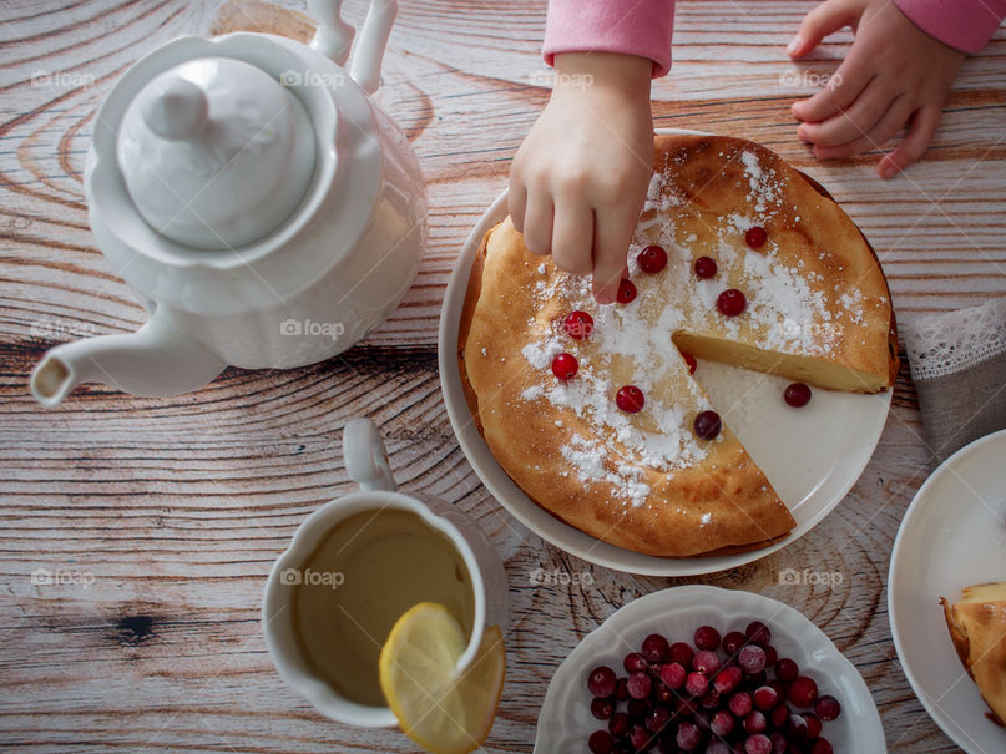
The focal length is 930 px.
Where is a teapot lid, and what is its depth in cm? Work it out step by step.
Pixel: (215, 153)
Edge pixels: (117, 136), (312, 168)
Size in the image = √((312 − 117)² + (168 − 136)²) = 198 px
Physical size ≈ 7.8 cm
Depth = focal length × physical size / size in the image = 930 × 7.8 / 198 = 36.6 cm
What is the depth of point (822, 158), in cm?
55.7
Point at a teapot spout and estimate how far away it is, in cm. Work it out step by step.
Pixel: (127, 365)
Edge pixels: (30, 375), (225, 363)
Size in the image = √((225 − 30)² + (375 − 363)²) = 195 px
Physical size ≈ 8.3 cm
Depth = focal length × physical size / size in the image = 930 × 8.3 / 195 = 39.6 cm
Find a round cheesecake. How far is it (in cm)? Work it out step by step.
Pixel: (632, 353)
Edge pixels: (516, 480), (842, 211)
Size in the image = √((842 − 516)² + (480 − 211)²) = 423 px
Physical size ≈ 22.4 cm
Depth = focal length × physical size / size in the image = 930 × 22.4 / 423 = 49.2 cm
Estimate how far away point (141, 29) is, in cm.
57.4
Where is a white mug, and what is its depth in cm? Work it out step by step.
Pixel: (320, 526)
Edge pixels: (301, 693), (420, 496)
Size in the image = √((420 − 301)² + (693 − 496)²) = 230 px
Physical size ≈ 10.9 cm
Depth = focal length × physical size / size in the image = 930 × 10.9 / 230 = 44.1 cm
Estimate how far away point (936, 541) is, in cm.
50.5
